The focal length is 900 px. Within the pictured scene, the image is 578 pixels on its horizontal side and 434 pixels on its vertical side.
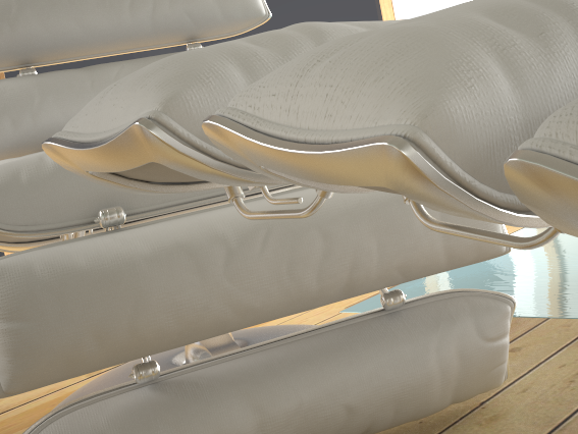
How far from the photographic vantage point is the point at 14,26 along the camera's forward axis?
4.74ft

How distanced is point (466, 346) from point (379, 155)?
74 centimetres

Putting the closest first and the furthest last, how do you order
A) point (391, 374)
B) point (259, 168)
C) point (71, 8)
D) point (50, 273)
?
point (259, 168) → point (50, 273) → point (391, 374) → point (71, 8)

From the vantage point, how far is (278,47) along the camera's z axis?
1.62ft

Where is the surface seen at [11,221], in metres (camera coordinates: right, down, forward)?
(-0.27, 0.00, 0.91)

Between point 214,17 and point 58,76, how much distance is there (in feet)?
0.95

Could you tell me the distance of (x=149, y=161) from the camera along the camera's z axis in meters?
0.45

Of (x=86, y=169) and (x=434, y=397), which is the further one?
(x=434, y=397)

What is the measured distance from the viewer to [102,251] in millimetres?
866

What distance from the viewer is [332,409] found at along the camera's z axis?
37.6 inches

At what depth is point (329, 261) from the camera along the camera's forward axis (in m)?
0.92

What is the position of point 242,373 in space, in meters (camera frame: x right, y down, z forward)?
(-0.05, 0.16, 0.95)

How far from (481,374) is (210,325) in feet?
1.09

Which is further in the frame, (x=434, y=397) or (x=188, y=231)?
(x=434, y=397)

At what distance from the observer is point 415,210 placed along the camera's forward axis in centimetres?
45

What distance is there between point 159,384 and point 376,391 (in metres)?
0.23

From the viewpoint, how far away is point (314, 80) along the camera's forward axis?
35cm

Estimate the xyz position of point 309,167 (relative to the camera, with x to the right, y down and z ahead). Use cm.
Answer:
(1, -2, 34)

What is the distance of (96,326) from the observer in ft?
2.77

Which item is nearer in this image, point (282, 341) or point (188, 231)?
point (188, 231)

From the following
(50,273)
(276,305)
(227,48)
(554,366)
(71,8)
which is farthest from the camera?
(71,8)

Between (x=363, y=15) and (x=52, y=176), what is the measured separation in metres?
2.94

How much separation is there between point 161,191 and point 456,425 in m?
0.62
